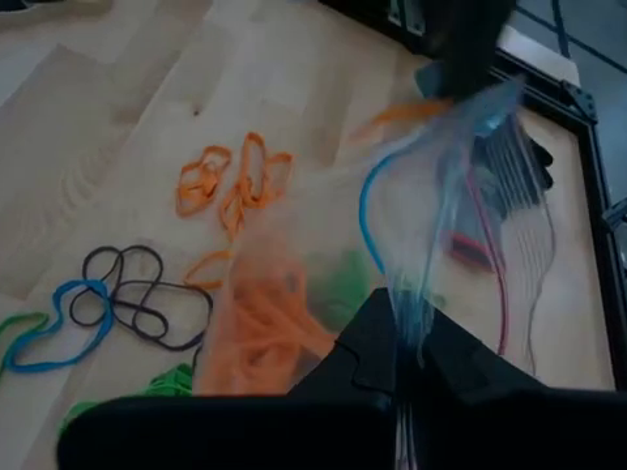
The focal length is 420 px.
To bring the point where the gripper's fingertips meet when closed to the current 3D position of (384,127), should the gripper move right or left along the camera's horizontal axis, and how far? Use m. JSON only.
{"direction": "right", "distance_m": 0.059}

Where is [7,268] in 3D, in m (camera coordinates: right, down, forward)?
(-0.196, 0.021, 0.291)

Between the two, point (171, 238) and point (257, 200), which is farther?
point (257, 200)

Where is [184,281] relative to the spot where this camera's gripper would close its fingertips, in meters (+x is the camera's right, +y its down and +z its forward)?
(-0.115, 0.015, 0.215)

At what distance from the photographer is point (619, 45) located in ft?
9.399

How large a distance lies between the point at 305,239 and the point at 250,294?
0.241 ft

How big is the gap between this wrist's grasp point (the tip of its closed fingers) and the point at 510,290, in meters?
0.365

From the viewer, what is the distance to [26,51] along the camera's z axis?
1.213 feet

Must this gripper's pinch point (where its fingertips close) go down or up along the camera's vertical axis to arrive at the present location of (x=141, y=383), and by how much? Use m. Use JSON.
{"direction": "down", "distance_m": 0.077}

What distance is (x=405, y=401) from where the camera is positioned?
0.083m

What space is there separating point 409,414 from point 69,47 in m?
0.426

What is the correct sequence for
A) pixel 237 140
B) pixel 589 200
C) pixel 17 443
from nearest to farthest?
pixel 17 443
pixel 237 140
pixel 589 200

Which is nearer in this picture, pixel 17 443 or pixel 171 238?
pixel 17 443

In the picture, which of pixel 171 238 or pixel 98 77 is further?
pixel 98 77

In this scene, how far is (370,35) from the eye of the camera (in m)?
0.537

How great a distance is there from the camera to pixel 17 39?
37.2cm

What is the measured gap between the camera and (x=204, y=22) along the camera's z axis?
0.450m

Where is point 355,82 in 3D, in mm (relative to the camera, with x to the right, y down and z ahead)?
(50, -176, 487)

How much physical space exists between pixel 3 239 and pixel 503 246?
1.427 ft

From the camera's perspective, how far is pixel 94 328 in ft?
0.948

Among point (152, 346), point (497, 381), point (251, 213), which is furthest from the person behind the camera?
point (251, 213)

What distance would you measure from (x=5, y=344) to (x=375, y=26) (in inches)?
20.02

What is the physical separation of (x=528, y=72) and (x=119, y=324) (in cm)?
61.7

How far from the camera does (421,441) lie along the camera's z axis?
0.252 feet

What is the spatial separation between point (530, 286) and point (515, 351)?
0.271 ft

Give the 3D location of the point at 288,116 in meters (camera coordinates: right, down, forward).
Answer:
(-0.025, -0.118, 0.429)

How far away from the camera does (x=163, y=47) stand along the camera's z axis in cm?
41.8
